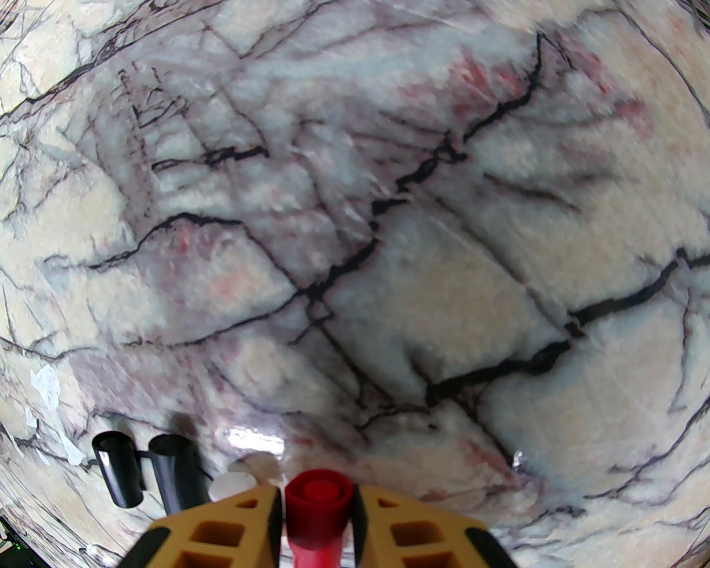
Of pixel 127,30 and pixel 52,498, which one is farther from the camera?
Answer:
pixel 52,498
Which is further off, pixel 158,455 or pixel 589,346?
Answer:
pixel 158,455
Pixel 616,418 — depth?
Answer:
2.6 inches
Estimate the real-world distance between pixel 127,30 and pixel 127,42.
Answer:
0.3 inches
